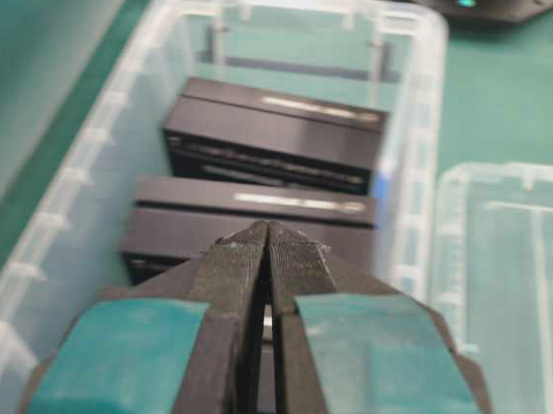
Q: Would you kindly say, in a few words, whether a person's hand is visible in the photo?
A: No, none is visible.
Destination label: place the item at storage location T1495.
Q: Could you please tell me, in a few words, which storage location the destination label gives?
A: T1495
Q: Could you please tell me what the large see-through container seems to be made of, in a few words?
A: Clear plastic
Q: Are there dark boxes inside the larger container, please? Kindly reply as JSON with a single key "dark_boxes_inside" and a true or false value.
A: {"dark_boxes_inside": true}
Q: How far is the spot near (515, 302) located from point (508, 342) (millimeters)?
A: About 33 millimeters.
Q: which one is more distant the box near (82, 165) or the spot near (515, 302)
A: That's the spot near (515, 302).
